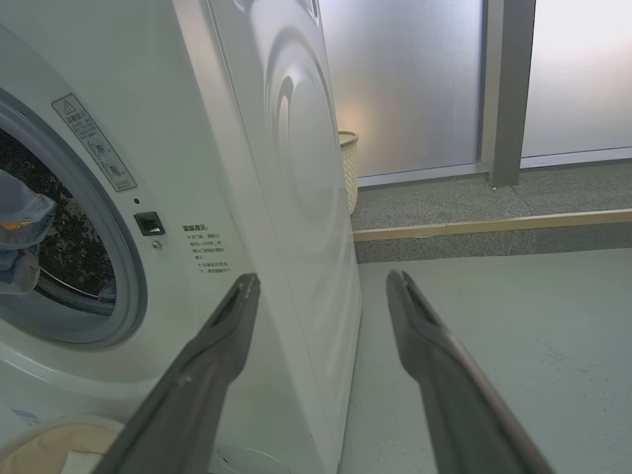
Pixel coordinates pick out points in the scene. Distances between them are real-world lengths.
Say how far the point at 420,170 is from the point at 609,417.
91.3 cm
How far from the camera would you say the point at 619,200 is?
90.1 cm
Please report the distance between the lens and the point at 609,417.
53.3 cm
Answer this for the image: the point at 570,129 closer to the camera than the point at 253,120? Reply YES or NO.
NO
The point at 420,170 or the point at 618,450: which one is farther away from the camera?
The point at 420,170
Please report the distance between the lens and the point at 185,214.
27.0 cm
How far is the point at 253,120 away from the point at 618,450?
73.5 cm
